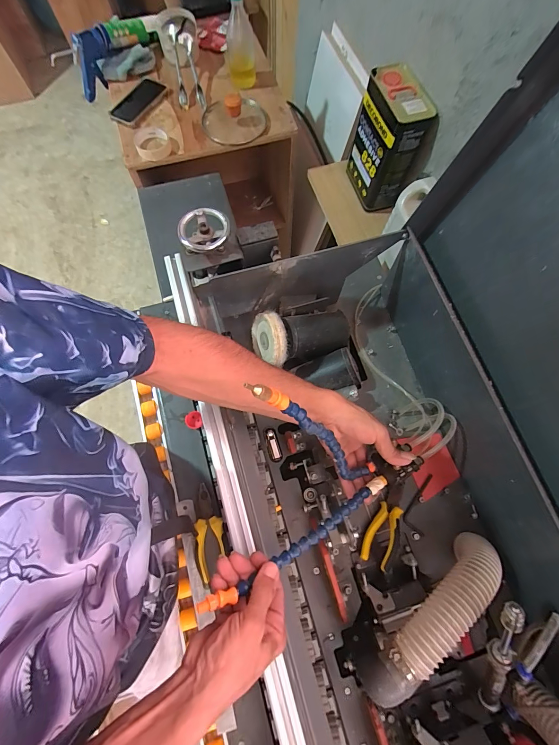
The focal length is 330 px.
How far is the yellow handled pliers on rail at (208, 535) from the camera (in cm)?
54.8
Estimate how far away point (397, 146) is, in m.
0.745
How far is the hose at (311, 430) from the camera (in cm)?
39.6
